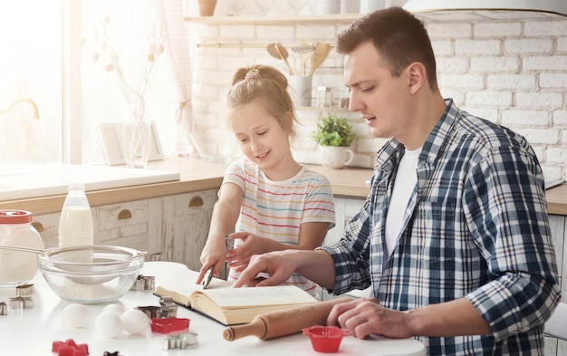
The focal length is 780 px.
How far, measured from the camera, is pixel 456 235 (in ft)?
5.62

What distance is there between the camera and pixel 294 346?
1362 mm

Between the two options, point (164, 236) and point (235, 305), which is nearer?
point (235, 305)

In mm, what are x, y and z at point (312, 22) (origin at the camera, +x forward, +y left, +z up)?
(3977, -151, 797)

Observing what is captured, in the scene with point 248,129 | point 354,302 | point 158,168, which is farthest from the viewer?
point 158,168

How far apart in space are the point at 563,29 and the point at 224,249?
2.22m

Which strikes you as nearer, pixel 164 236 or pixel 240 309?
pixel 240 309

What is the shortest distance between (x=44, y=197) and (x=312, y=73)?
5.56ft

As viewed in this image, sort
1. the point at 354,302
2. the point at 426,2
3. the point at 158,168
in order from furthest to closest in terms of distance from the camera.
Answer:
the point at 158,168 → the point at 426,2 → the point at 354,302

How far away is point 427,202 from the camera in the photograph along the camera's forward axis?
69.5 inches

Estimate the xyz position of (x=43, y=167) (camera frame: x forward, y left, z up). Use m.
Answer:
(3.49, 1.08, 0.05)

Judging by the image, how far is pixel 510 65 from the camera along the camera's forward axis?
3.57 metres

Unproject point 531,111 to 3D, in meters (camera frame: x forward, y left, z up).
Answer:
(3.54, -1.13, 0.30)

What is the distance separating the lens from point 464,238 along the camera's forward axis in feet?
5.58

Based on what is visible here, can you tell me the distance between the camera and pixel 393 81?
72.2 inches

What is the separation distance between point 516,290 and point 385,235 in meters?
0.45

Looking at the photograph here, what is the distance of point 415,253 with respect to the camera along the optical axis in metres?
1.78

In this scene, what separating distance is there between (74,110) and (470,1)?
76.2 inches

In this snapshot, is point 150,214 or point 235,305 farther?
point 150,214

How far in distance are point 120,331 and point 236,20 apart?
291 cm

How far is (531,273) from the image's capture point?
1.52 m

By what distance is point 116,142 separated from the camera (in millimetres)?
3857

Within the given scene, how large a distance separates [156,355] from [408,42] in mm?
979
